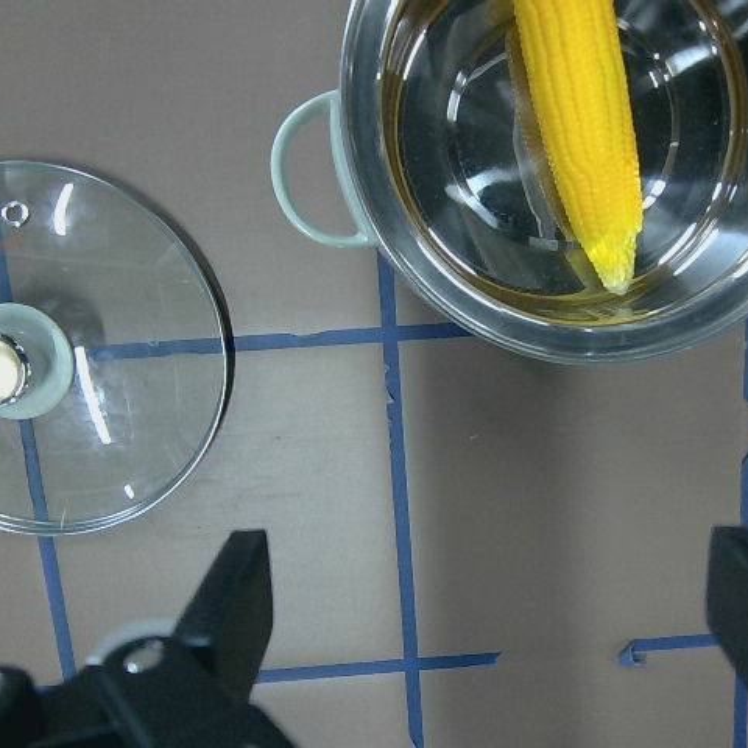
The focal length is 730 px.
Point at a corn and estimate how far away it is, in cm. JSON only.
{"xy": [569, 38], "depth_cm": 35.3}
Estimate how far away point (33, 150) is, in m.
0.445
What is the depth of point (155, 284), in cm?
46.4
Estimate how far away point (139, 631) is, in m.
0.507
